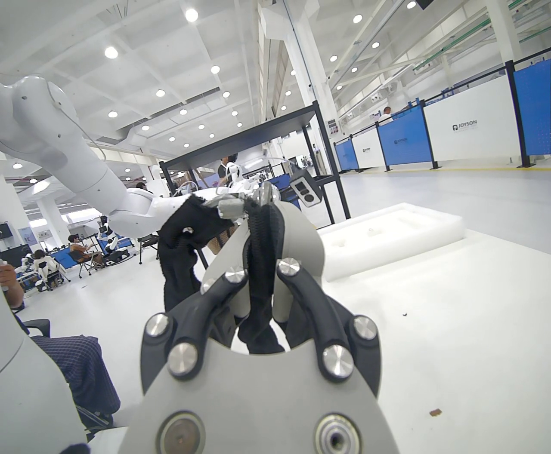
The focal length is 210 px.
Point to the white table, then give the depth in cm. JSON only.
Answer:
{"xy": [431, 300], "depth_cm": 29.4}

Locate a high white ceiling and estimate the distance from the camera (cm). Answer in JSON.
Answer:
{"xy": [171, 35], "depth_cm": 369.2}

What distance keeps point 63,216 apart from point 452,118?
845.4cm

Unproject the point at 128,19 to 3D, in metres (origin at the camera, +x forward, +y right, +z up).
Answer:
(3.072, -2.197, 3.305)

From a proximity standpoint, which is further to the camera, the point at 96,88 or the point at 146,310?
the point at 96,88

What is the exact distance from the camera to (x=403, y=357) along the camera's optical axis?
23.5cm

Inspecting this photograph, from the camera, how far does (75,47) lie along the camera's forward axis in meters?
3.101

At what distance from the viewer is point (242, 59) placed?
16.499ft

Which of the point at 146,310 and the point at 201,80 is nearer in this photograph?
the point at 146,310

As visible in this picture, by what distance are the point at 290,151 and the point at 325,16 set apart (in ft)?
9.699

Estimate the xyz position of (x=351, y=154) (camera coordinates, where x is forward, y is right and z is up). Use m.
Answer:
(5.342, 2.282, 1.762)

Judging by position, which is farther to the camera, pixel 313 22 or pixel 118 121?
pixel 118 121

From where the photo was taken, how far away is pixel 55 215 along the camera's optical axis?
5.149m

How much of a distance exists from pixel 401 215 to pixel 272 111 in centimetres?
697.5

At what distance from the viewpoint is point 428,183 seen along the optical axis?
267.3 cm

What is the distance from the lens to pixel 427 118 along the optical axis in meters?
2.967

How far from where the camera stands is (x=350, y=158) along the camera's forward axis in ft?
17.854

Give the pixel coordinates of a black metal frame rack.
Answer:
(258,130)

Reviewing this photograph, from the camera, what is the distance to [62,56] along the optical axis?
3.132 metres

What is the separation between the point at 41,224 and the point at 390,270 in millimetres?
7863
